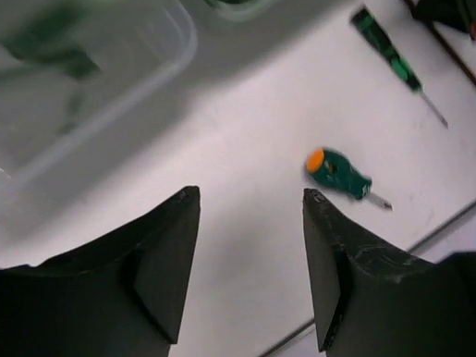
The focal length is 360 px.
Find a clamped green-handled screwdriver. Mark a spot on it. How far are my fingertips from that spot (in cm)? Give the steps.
Where the fingertips would meet: pixel (249, 196), depth ~ 14.9 cm
Clamped green-handled screwdriver: pixel (365, 22), depth ~ 33.2 cm
Forward = object depth - fingertip depth = 33.2 - 14.9 = 18.3 cm
Right of the fingertips ~ 10.0 cm
Down from the fingertips ~ -13.9 cm
Straight-line distance = sqrt(forward**2 + right**2 + down**2) = sqrt(18.3**2 + 10.0**2 + (-13.9)**2) = 25.1 cm
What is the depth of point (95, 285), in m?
0.06
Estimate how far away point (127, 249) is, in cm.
8.3
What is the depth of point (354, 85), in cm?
34.4
